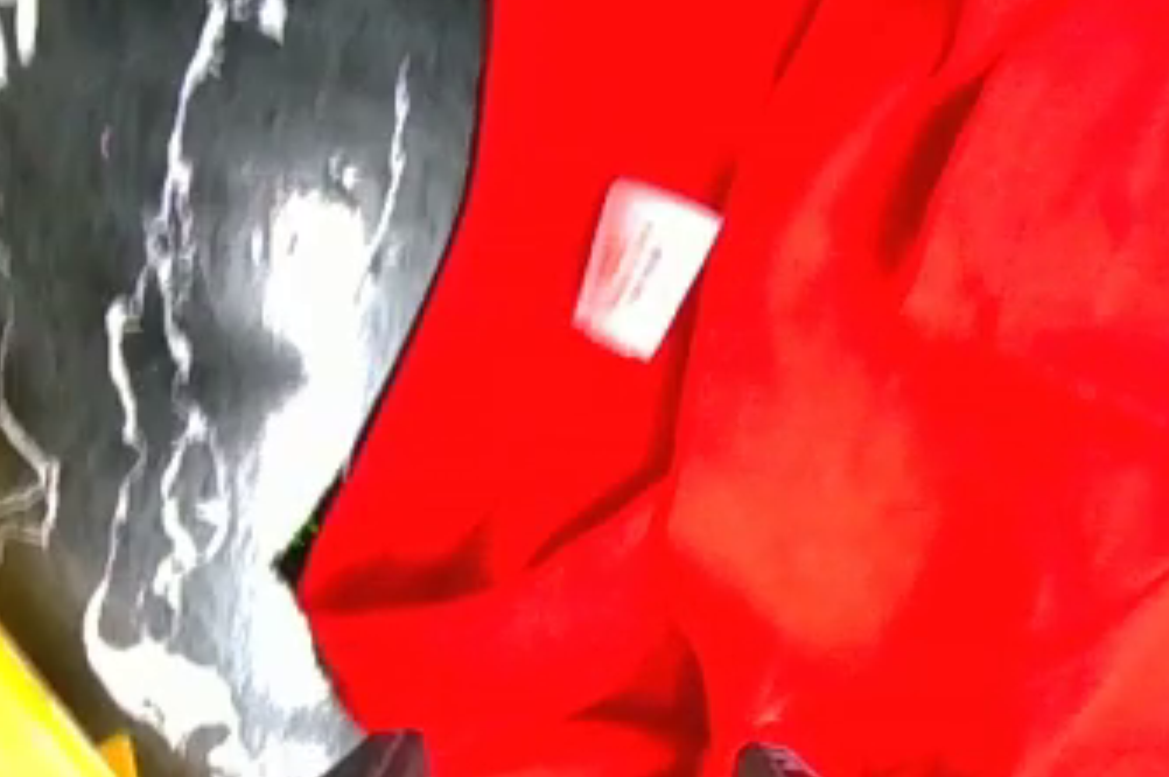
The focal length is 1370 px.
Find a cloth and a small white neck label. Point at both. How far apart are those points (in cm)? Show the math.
Cloth: pixel (1163, 425), depth ≈ 30.9 cm
Small white neck label: pixel (649, 246), depth ≈ 23.8 cm
Offset in the image plane ≈ 12.2 cm
Depth offset = 30.9 - 23.8 = 7.1 cm
Distance = √(offset in the image plane² + depth offset²) = √(12.2² + 7.1²) = 14.1 cm
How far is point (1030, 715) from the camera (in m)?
0.30
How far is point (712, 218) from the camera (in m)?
0.24
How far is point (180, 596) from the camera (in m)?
0.24
